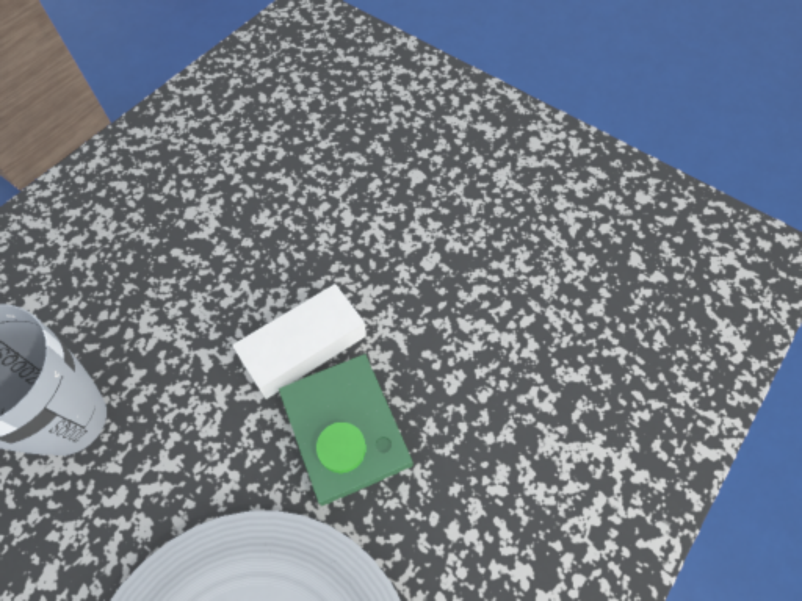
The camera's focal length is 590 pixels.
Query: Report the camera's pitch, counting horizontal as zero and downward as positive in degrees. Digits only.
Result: 62
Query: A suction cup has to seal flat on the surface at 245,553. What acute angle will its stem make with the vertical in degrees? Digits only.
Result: 9
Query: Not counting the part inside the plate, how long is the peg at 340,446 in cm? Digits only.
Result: 0.9
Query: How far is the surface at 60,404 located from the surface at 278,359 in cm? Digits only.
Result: 17.1
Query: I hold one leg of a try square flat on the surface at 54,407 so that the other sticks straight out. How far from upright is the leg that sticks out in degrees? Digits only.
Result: 86
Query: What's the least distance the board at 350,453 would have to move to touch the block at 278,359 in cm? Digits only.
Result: 0.5
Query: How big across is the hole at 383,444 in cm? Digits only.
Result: 1.4
